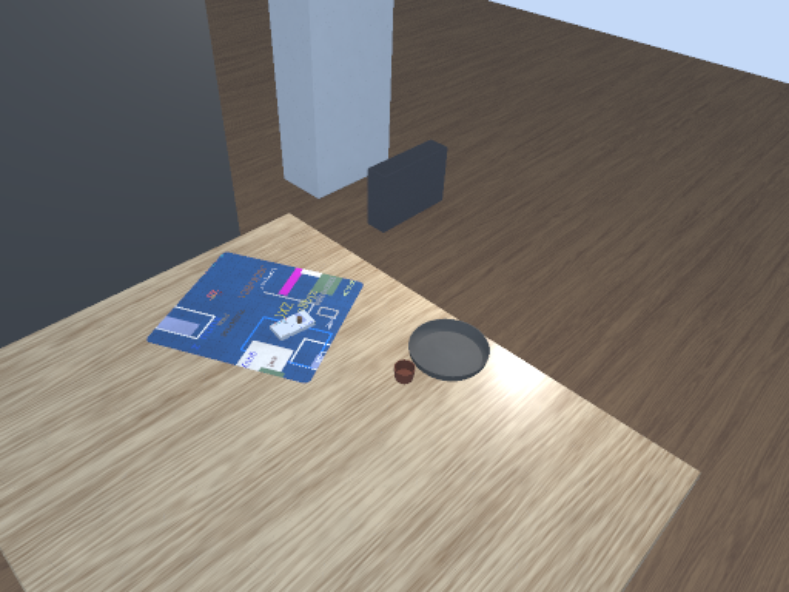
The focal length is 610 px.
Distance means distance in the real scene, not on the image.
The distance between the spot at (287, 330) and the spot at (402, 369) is 20.6 cm.
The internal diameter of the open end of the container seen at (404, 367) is 3.1 cm.
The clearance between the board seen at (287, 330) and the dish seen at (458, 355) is 16.6 cm.
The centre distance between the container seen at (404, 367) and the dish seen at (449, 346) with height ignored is 8.7 cm.
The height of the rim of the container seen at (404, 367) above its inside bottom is 1.9 cm.
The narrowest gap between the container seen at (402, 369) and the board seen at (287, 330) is 17.2 cm.
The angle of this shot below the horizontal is 40 degrees.
